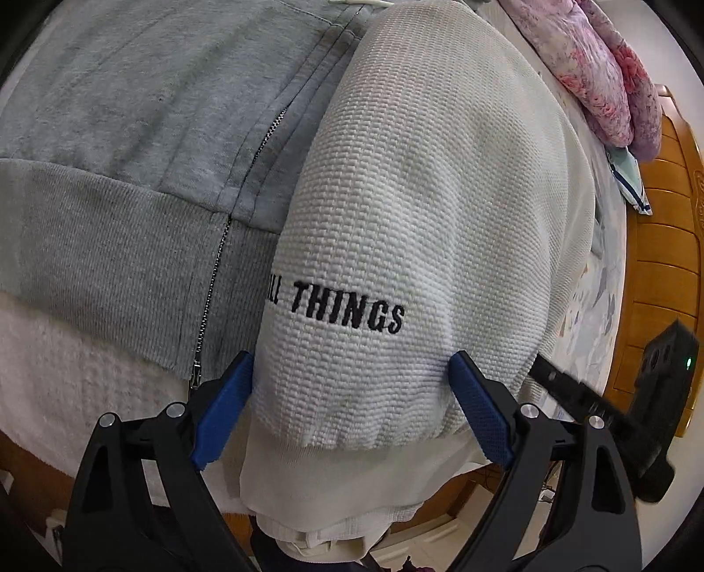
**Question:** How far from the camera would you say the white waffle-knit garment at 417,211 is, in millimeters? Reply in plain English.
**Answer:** In this image, the depth of the white waffle-knit garment at 417,211 is roughly 95mm.

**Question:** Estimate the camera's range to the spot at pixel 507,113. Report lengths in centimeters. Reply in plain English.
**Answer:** From where the picture was taken, the spot at pixel 507,113 is about 9.9cm away.

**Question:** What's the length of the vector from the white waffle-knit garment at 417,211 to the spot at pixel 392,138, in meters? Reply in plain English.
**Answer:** A string stretched from the white waffle-knit garment at 417,211 to the spot at pixel 392,138 would measure 0.029m.

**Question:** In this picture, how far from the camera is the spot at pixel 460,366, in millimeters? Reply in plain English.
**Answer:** The camera is separated from the spot at pixel 460,366 by 105mm.

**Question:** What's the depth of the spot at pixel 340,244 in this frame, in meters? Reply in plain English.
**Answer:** From the lens, the spot at pixel 340,244 is about 0.086m away.

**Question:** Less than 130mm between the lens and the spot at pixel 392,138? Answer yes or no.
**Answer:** yes

